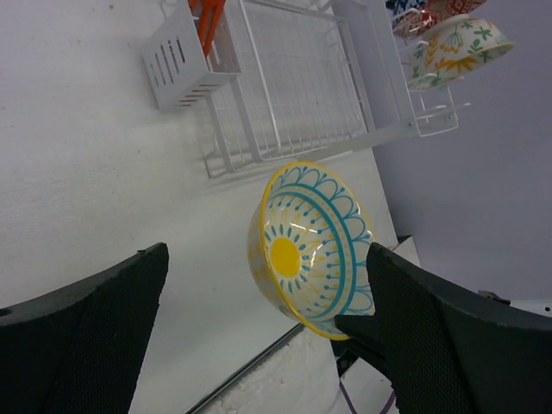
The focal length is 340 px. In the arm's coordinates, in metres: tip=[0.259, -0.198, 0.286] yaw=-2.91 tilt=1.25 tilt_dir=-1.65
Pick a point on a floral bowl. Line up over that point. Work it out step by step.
Floral bowl: pixel (412, 25)
Spot straight below the gripper: (86, 288)
Offset right in the picture: about 0.226 m
Offset up in the picture: about 0.298 m
Picture right, in the arm's axes = (cos(yaw), sin(yaw)) = (cos(-2.91), sin(-2.91)) = (-0.973, -0.230)
Picture up, in the arm's axes = (-sin(yaw), cos(yaw)) = (0.230, -0.973)
Move = offset right * picture right + offset up * picture up = 0.226 * (-0.973, -0.230) + 0.298 * (0.230, -0.973) = (-0.151, -0.342) m
Goal = tip + move = (0.259, -0.198) + (-0.151, -0.342) = (0.108, -0.540) m
Length of the move = sqrt((-0.151)^2 + (-0.342)^2) = 0.374 m
Lined up already (within 0.02 m)? 0.374 >= 0.02, so no
